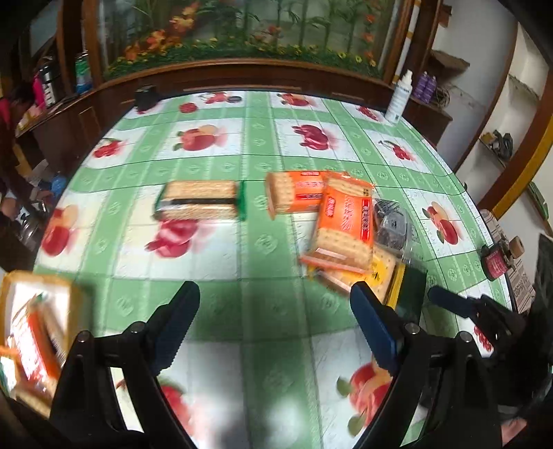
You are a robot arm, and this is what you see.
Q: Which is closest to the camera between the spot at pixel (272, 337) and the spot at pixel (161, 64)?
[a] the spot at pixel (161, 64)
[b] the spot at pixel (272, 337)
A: b
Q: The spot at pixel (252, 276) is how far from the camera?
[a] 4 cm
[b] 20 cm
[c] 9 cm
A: b
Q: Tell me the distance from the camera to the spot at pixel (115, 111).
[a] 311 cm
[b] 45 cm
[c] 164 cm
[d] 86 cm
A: d
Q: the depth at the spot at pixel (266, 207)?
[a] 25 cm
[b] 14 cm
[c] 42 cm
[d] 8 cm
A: a
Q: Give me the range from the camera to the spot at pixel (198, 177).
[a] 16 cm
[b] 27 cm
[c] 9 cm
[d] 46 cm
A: b
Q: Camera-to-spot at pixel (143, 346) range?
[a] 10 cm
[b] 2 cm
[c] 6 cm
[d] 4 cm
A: c
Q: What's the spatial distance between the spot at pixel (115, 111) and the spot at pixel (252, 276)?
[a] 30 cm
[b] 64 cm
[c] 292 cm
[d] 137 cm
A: d
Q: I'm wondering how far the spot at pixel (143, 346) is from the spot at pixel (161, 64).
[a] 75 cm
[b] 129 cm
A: b
